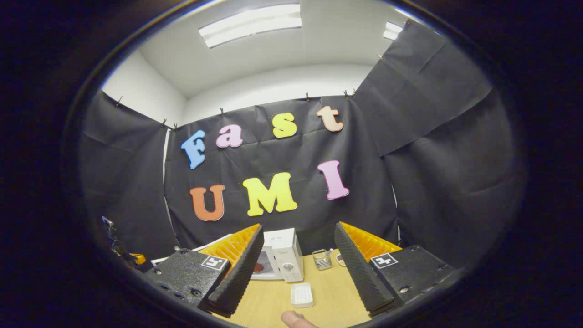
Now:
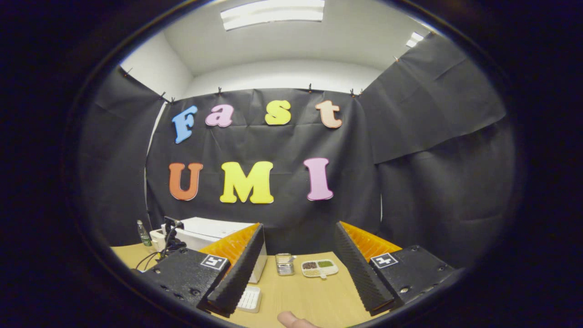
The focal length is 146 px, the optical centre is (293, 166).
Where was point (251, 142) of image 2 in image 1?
[265, 157]
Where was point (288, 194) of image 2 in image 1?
[310, 198]
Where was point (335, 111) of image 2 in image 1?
[335, 115]
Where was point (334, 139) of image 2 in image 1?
[340, 141]
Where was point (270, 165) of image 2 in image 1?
[288, 175]
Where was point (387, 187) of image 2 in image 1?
[396, 176]
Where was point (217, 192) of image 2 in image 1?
[244, 208]
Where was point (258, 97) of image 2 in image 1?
[261, 113]
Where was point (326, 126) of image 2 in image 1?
[330, 130]
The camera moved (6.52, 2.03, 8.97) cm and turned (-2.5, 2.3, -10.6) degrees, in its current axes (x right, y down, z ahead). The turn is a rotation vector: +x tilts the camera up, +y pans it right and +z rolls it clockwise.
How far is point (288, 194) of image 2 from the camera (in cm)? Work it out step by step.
Match in image 1: (310, 198)
Lens distortion: small
Without the rotation = (310, 198) rotated by (2.5, -2.3, 10.6) degrees = (298, 193)
Disparity in x = 298 - 288 = 10 px
Pixels from centre = 298 - 293 = 5 px
Depth = (focal length × move right - pixels from centre × move ahead) / disparity = (146 × 6.52 - 5 × 8.97) / 10 = (951.92 - 44.85) / 10 = 907.07 / 10 = 90.7 cm
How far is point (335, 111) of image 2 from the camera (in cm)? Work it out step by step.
Match in image 1: (335, 115)
Lens distortion: too large to triangulate
Depth by eye ≈ 109.3 cm
